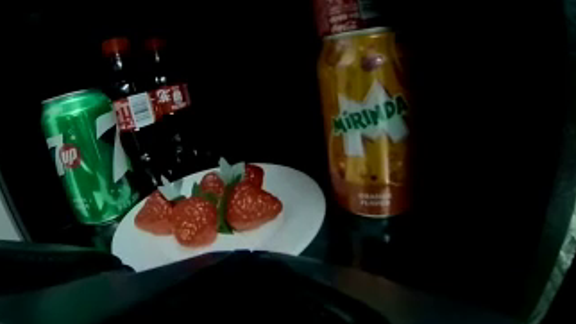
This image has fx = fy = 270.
The breadth of the orange Mirinda can near column 362, row 63 is about 4.6 centimetres.
